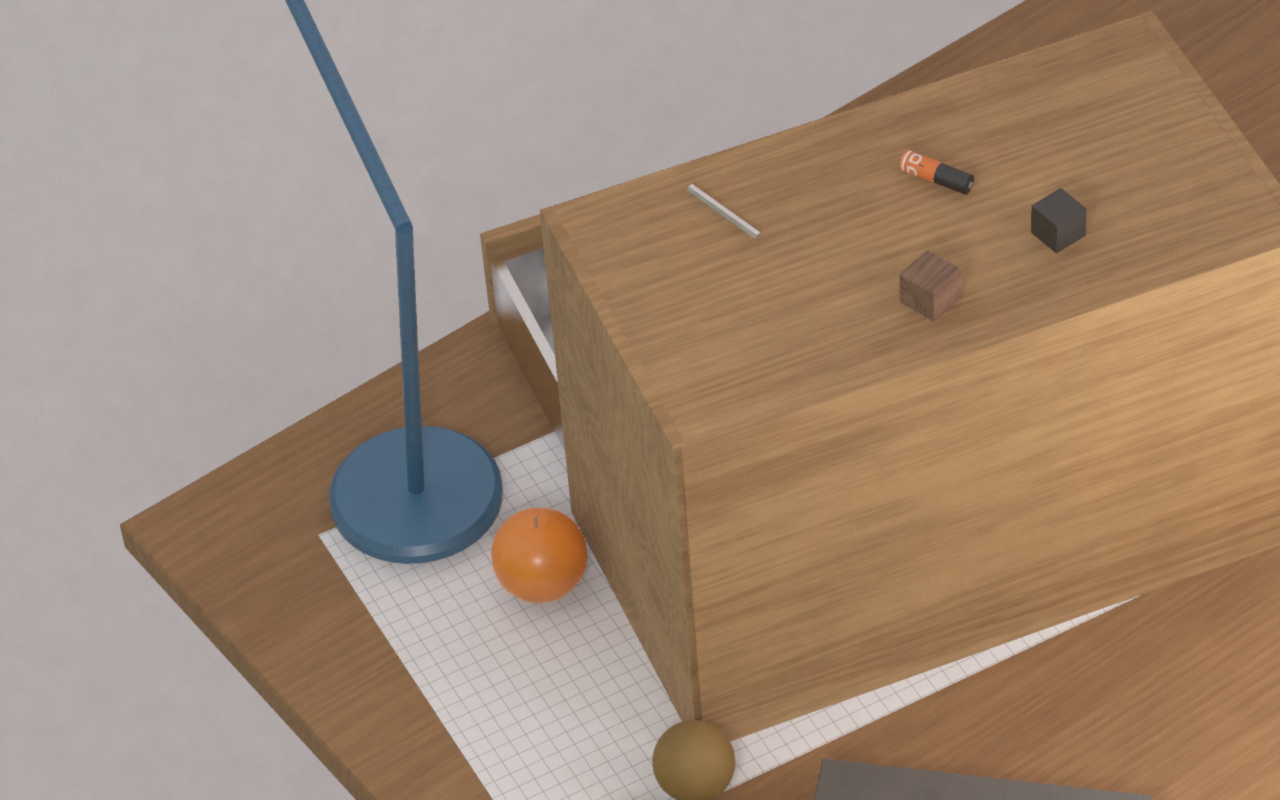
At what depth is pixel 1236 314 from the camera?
2.861 meters

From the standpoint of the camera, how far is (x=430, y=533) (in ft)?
10.142

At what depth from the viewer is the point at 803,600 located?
9.495 ft

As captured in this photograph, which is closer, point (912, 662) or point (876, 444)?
point (876, 444)

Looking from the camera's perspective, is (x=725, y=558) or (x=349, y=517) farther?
(x=349, y=517)

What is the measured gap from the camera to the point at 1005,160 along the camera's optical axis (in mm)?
2899

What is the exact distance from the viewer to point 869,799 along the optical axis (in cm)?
288.3

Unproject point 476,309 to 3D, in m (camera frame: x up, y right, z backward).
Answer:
(0.095, -0.171, -4.513)

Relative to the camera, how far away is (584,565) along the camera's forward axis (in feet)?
9.991

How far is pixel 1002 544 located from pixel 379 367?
1619mm

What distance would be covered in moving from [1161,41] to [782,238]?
31.7 centimetres

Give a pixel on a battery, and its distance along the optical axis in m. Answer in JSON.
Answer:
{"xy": [936, 172], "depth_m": 2.877}

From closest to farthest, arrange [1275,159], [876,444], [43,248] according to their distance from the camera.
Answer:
[876,444]
[1275,159]
[43,248]

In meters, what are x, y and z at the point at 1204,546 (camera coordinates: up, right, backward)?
(-0.103, 0.396, -3.028)

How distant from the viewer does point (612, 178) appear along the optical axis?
15.199ft

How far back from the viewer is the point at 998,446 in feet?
9.385

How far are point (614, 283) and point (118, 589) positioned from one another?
154.7cm

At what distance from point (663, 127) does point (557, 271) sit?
1.795m
